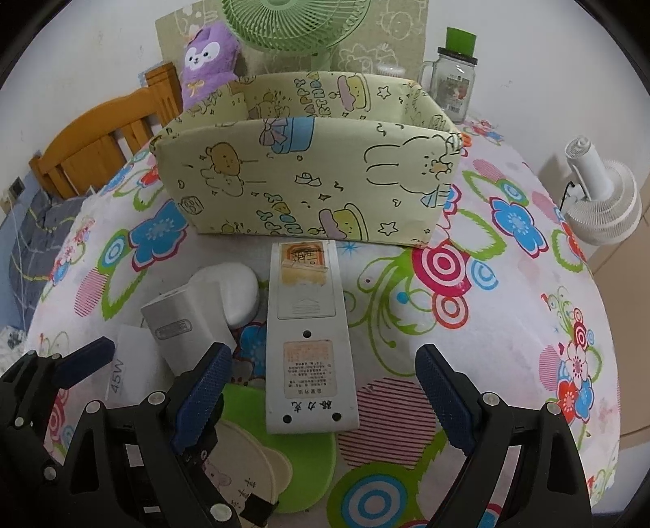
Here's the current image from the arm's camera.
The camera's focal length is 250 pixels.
Depth comparison between the point at (372, 247) and the point at (480, 340): which is farther?
The farther one is the point at (372, 247).
Which is farther from the spot the photo was taken from, the white remote at (310, 345) or the white rounded case at (238, 291)?
Farther: the white rounded case
Work out which of the point at (200, 336) and the point at (382, 195) is closer to the camera.
The point at (200, 336) is nearer.
Tell me the distance from the camera to the flower-print tablecloth at (507, 325). Measure in mm.
148mm or so.
Depth check: which is nearer the camera, the yellow cartoon-print storage box at (308, 182) or the point at (468, 95)?
The yellow cartoon-print storage box at (308, 182) is the nearer one.
Is the point at (175, 176) further back in the scene than the point at (513, 414)? Answer yes or no.
yes
Give the 3D distance separating the point at (480, 340) and the flower-print tablecloth at (507, 325). Measure in mm.
The distance is about 31mm.
